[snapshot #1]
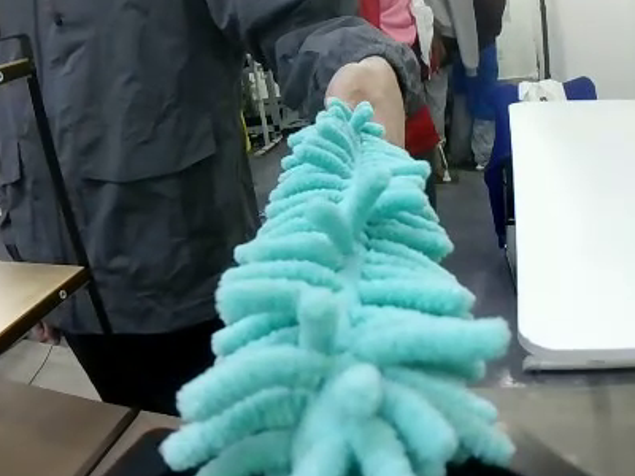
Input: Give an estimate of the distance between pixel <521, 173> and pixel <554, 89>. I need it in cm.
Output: 148.1 centimetres
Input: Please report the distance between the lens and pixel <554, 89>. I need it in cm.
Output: 223.1 centimetres
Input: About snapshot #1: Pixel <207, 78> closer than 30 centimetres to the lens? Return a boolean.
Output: false
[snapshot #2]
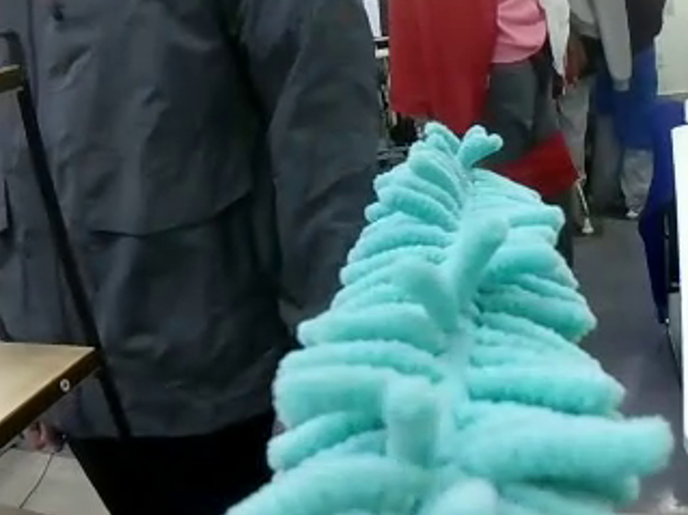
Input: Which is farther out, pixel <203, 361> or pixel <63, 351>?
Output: pixel <203, 361>
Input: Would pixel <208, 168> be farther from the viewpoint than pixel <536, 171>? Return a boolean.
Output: false
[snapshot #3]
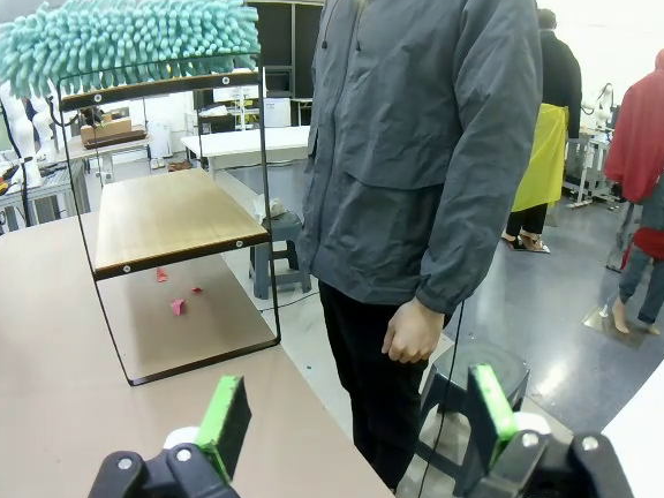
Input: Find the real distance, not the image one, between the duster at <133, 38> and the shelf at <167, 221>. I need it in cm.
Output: 24.1 centimetres
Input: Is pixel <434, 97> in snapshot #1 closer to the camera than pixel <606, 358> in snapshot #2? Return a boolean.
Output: false
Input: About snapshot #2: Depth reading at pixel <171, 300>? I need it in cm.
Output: 67.7 centimetres
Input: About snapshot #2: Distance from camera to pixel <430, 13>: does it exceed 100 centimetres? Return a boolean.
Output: true
